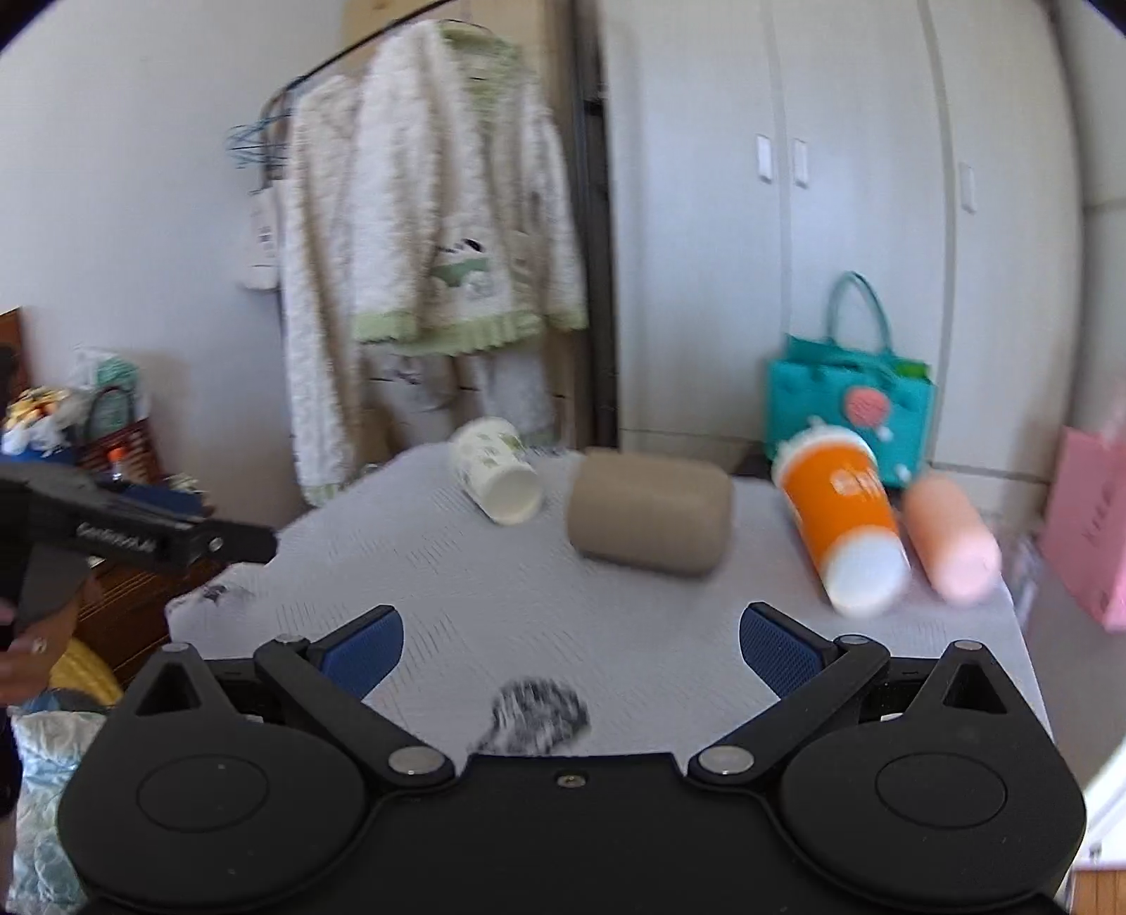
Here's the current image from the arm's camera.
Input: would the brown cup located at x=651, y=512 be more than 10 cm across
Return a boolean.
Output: false
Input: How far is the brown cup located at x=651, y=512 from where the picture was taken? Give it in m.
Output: 0.328 m
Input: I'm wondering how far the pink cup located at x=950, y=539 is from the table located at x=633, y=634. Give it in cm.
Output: 22.5 cm
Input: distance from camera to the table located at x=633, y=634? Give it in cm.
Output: 30.0 cm
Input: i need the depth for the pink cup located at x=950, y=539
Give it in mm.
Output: 284 mm
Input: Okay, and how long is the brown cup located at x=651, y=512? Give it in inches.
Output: 4.3 in
